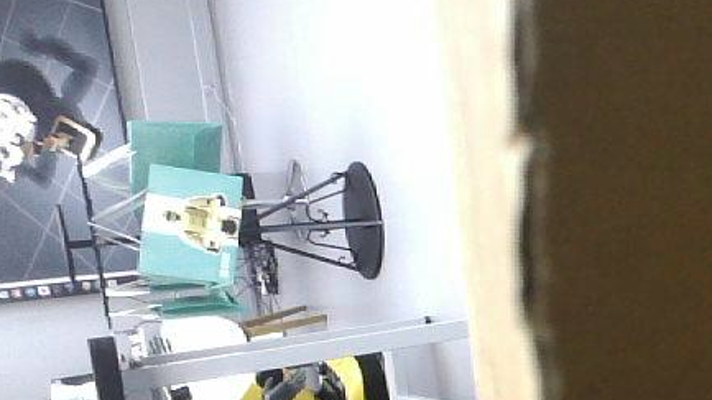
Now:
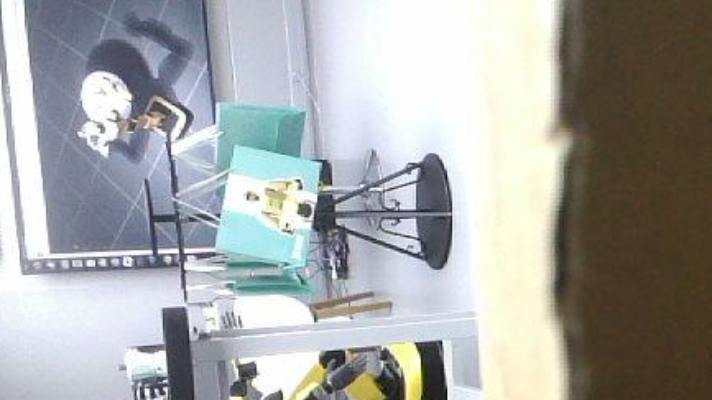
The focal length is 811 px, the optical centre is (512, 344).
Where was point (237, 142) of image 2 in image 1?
[152, 160]
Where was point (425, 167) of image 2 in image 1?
[350, 175]
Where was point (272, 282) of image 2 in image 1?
[199, 303]
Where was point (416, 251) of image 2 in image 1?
[348, 261]
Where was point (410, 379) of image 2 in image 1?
[351, 392]
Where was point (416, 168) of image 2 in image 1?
[342, 178]
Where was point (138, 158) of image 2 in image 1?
[48, 183]
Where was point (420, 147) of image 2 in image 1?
[344, 155]
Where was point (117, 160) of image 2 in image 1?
[25, 186]
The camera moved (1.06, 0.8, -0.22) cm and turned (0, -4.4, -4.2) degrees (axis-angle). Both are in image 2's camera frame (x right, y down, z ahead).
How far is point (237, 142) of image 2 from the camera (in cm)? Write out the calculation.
In image 1: (152, 160)
Lens distortion: small
With the camera's turn undone = (152, 160) rotated by (0, 4.4, 4.2) degrees = (238, 143)
Disparity in x = 238 - 237 = 1 px, too small to triangulate
Depth: about 302.1 cm
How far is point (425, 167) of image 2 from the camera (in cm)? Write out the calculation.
In image 1: (350, 175)
Lens distortion: small
With the camera's turn undone = (350, 175) rotated by (0, 4.4, 4.2) degrees = (426, 168)
Disparity in x = 426 - 425 = 1 px, too small to triangulate
Depth: about 324.8 cm
